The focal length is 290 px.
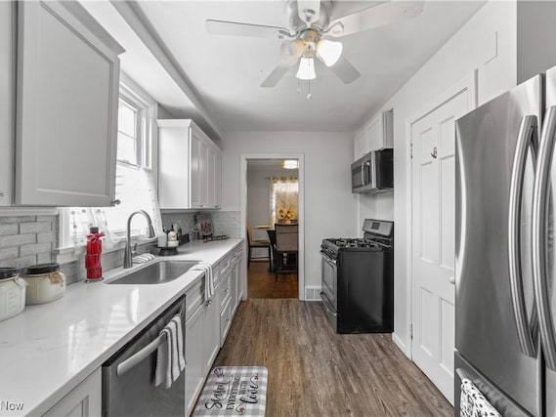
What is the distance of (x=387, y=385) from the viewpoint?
7.09ft

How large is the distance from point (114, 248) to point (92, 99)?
1116 millimetres

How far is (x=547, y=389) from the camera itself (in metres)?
0.80

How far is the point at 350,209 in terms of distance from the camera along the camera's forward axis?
14.0ft

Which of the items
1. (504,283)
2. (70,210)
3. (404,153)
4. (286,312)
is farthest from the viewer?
(286,312)

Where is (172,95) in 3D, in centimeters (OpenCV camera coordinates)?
(-95, -102, 264)

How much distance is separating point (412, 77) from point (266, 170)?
18.4 ft

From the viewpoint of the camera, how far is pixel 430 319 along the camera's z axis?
86.9 inches

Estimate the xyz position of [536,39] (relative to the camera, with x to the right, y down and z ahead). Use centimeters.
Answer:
(124, -81, 138)

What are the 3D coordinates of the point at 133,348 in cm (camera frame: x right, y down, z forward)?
(-51, 49, 103)

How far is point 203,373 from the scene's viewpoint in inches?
79.5

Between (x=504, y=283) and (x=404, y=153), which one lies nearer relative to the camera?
(x=504, y=283)

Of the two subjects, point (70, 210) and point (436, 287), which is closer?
point (70, 210)

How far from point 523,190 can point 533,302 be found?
32 cm

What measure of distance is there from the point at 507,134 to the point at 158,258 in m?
2.37

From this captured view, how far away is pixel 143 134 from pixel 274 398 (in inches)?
94.6

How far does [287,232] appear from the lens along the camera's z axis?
5.44 meters

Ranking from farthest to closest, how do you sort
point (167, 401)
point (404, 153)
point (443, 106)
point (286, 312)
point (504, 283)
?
point (286, 312)
point (404, 153)
point (443, 106)
point (167, 401)
point (504, 283)

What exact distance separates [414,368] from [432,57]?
245 cm

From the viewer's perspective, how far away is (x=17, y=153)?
0.92 metres

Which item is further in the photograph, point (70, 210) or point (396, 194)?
point (396, 194)

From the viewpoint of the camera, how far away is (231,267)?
314 centimetres

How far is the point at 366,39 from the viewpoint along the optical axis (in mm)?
1972
